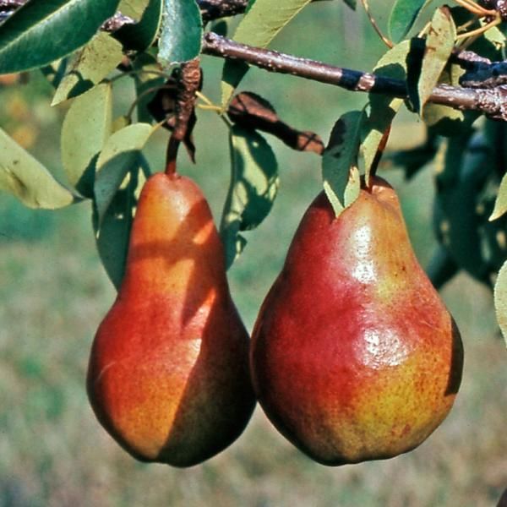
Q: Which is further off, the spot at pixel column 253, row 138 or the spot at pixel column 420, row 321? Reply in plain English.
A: That's the spot at pixel column 253, row 138.
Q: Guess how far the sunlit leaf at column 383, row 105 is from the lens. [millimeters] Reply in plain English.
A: Around 633 millimetres.
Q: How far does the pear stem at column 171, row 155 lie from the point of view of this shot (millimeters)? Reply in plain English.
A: Its depth is about 706 millimetres.
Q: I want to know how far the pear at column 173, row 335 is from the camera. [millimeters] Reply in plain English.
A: Somewhere near 680 millimetres.
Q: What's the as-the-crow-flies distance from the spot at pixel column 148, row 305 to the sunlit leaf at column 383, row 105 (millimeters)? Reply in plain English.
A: My estimate is 120 millimetres.
